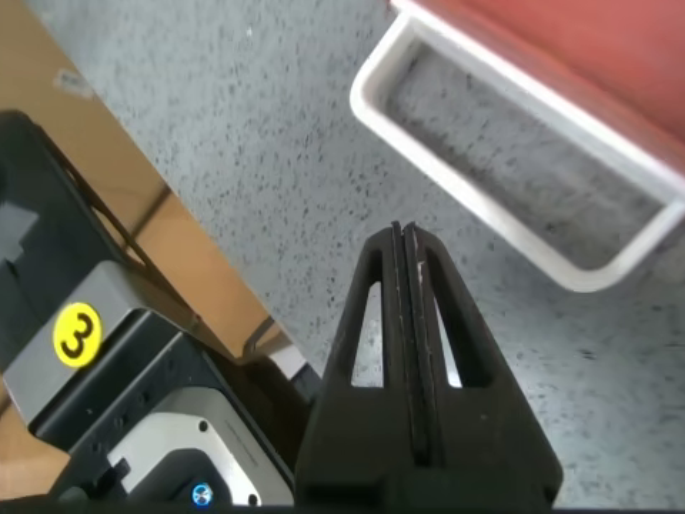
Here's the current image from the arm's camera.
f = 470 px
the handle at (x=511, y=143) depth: 221 millimetres
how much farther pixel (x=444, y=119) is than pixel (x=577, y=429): 39 millimetres
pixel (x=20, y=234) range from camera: 407 millimetres
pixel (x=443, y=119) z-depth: 237 millimetres
